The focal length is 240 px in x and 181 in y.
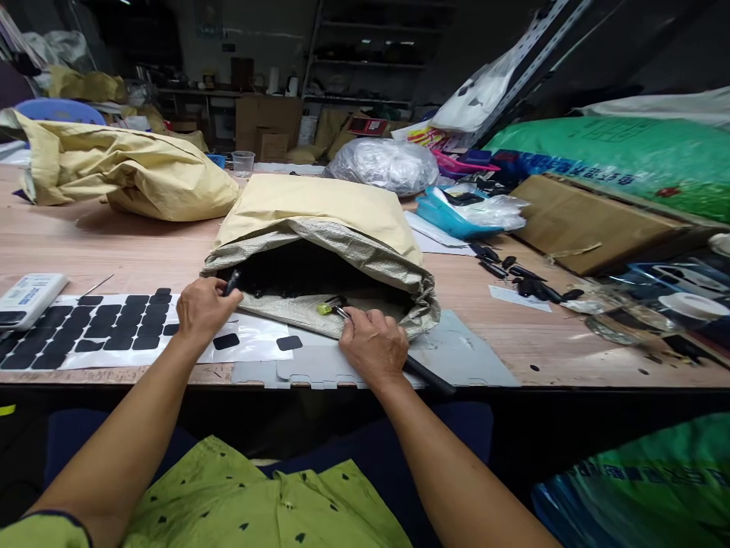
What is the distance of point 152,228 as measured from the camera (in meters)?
0.473

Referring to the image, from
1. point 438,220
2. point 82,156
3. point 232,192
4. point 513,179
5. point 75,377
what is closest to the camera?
point 75,377

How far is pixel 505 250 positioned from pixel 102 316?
3.289 ft

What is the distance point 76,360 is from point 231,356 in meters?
0.230

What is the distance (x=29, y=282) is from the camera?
0.221 m

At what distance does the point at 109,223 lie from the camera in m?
0.428

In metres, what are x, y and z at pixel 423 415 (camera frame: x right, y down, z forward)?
(0.060, 0.215, 0.328)

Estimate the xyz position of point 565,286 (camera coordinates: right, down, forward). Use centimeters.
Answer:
(43.1, 3.7, 81.3)

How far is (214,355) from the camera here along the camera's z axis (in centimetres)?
30.7

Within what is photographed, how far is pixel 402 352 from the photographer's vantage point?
1.311 ft

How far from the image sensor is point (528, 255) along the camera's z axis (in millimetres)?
890

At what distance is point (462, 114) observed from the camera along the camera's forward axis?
115.1 centimetres

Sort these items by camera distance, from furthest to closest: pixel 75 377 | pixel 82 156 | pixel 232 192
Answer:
pixel 232 192 > pixel 82 156 > pixel 75 377

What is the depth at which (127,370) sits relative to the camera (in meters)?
0.238

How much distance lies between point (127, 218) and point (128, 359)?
537 millimetres

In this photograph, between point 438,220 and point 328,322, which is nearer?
point 328,322

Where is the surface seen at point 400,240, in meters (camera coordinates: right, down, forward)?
(0.055, -0.079, 0.490)

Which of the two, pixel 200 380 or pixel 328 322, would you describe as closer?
pixel 200 380

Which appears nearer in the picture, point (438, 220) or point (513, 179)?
point (438, 220)

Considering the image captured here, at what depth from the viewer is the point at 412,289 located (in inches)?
17.53

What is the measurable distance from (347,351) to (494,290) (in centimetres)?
44.1

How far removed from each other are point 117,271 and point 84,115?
4.210 ft

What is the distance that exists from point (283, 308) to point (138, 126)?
2.636 meters
